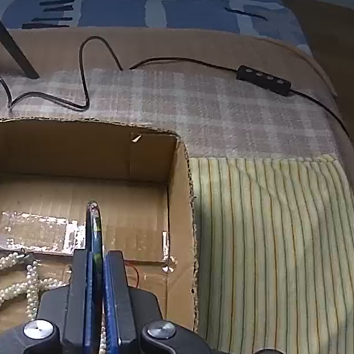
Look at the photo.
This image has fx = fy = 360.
The depth at the shallow cardboard box @ 41,144 is 11 in.
The depth at the surface at 230,65 is 18 in.
The depth at the surface at 229,254 is 11 in.
The depth at the surface at 112,190 is 12 in.
The depth at the surface at 253,3 is 25 in.
The depth at the surface at 268,27 is 22 in.
